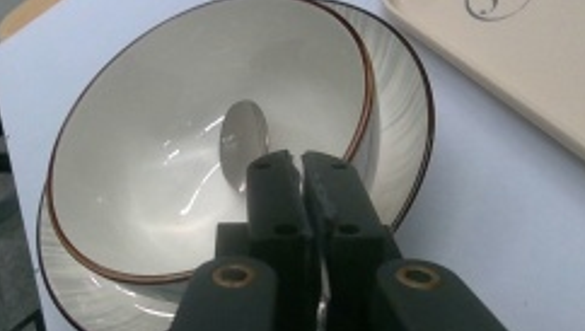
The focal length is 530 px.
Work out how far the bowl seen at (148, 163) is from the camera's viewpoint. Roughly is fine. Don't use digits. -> twenty-one centimetres
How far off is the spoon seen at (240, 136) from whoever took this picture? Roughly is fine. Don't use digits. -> twenty-one centimetres
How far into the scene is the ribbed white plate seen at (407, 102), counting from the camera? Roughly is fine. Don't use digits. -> twenty-one centimetres
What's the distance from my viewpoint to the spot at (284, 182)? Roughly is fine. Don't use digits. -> eleven centimetres
